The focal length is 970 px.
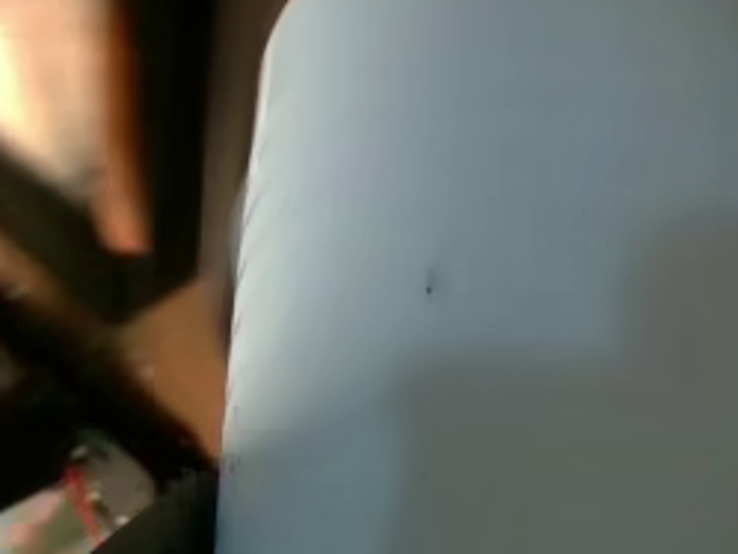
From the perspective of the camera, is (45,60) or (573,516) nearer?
(573,516)

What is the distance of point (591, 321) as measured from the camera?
76 millimetres

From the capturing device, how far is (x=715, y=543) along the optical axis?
7.0 centimetres

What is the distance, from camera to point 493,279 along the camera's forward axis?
0.08 meters

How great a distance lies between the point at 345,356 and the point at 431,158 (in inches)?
0.73

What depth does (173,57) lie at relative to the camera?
0.40 metres

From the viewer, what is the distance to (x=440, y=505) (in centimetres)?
7.3

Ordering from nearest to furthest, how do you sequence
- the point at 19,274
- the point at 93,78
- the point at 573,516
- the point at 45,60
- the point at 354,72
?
the point at 573,516, the point at 354,72, the point at 93,78, the point at 45,60, the point at 19,274

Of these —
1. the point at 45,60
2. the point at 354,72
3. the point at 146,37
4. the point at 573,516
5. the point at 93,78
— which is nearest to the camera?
the point at 573,516

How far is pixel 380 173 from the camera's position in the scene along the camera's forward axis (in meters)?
0.09

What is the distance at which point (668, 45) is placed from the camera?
8.7cm

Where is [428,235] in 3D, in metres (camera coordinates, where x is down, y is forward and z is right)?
(-0.004, 0.081, 0.005)

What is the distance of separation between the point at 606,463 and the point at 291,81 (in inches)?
2.02

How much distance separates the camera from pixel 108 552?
0.08 meters

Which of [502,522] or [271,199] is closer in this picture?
[502,522]

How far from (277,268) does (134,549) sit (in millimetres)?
26

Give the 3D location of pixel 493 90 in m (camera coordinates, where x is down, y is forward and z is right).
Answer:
(-0.017, 0.086, 0.011)

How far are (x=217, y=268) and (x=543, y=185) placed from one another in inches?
16.17

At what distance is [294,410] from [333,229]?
16 mm

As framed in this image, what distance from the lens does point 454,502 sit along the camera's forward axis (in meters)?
0.07

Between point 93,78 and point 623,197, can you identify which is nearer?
point 623,197

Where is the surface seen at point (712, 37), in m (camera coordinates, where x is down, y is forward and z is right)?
(-0.024, 0.090, 0.034)

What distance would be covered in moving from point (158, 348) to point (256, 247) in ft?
1.51
